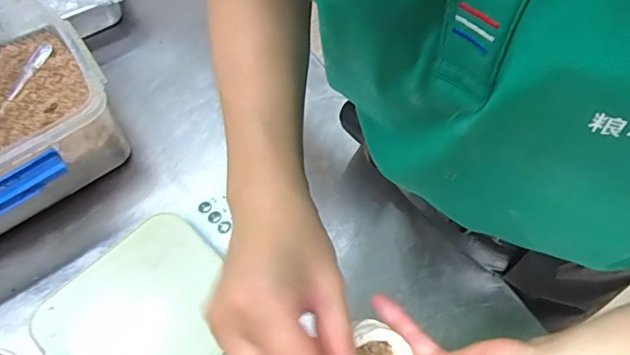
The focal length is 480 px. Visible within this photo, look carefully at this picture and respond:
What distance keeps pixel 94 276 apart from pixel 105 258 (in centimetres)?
1.6

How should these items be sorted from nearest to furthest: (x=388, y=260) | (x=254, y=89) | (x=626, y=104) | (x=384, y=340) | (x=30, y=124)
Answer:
(x=626, y=104) < (x=384, y=340) < (x=254, y=89) < (x=388, y=260) < (x=30, y=124)

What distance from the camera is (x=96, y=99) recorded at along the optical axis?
44.8 centimetres

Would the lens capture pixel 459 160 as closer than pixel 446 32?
No

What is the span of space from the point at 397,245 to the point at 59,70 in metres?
0.396

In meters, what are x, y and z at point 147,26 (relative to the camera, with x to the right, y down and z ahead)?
(-0.216, -0.199, 0.647)

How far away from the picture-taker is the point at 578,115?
6.23 inches

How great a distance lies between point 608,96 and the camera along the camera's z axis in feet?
0.476

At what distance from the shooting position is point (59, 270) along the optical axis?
47.9 cm

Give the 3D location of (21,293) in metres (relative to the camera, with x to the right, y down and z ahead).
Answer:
(-0.257, 0.101, 0.464)

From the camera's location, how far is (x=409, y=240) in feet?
1.426

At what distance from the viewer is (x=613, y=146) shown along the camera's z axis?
0.540 feet

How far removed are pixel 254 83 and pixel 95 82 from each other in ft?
0.690

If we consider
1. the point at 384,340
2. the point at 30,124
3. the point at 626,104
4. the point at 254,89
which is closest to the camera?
the point at 626,104

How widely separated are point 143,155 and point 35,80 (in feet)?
0.452

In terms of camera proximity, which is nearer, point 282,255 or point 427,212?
point 282,255

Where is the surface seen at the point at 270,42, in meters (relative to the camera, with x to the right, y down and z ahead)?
(-0.030, -0.096, 0.340)

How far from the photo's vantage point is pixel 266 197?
281mm

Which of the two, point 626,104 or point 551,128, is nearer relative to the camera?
point 626,104

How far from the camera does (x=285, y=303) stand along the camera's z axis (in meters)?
0.230

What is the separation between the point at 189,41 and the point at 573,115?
543 millimetres

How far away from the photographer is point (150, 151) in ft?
1.734

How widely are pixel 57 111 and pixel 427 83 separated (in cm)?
43.9
